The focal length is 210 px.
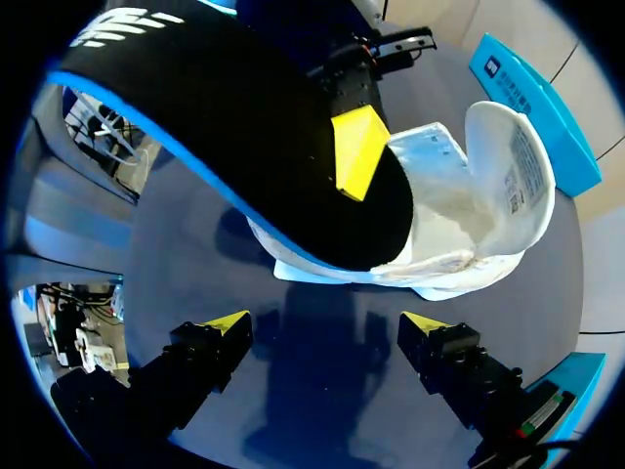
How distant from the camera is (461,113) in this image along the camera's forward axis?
250mm

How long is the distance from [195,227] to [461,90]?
1.735 feet

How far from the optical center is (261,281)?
0.638 feet

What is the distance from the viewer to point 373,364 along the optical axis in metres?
0.18

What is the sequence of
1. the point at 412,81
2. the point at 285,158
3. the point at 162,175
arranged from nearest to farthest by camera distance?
the point at 285,158, the point at 162,175, the point at 412,81

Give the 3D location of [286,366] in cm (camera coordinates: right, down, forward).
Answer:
(-3.9, 12.7, 17.6)

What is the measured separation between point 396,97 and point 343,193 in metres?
0.28

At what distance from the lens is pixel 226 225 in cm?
20.7

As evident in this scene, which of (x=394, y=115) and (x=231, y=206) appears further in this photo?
(x=394, y=115)

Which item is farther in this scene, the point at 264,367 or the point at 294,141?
the point at 264,367

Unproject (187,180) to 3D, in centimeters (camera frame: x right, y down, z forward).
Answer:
(-18.5, -8.0, 22.0)

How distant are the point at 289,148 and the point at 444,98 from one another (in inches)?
14.74

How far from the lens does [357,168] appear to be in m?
0.08

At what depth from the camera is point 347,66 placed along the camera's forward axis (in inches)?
3.52

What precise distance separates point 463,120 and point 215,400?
0.54 meters

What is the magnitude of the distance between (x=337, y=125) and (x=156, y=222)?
0.876 feet

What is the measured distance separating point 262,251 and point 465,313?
0.773ft

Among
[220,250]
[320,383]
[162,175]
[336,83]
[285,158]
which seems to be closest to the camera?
[285,158]

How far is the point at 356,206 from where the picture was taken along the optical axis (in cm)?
9.3

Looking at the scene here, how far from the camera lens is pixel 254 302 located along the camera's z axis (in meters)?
0.19

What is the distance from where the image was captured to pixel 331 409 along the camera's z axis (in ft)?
0.54

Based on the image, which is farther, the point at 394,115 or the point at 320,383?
the point at 394,115

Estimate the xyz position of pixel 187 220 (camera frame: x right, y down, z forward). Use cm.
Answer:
(-16.7, -2.4, 20.8)
